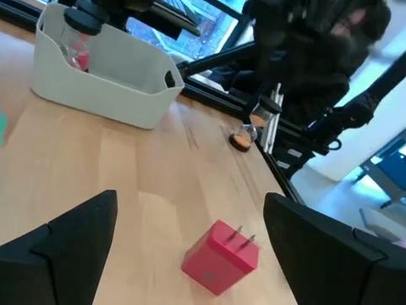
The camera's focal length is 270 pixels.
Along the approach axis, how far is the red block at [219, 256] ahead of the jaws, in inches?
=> 3.7
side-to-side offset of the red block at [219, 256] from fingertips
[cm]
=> right: 3.7
